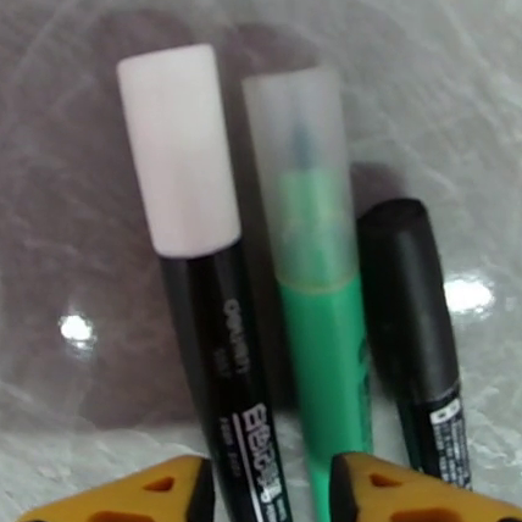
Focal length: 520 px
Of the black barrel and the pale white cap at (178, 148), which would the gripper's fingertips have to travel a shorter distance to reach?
The black barrel
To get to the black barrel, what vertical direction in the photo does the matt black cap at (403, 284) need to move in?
Down
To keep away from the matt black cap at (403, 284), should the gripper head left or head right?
Left
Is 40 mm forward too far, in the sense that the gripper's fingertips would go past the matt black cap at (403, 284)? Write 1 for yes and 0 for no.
1
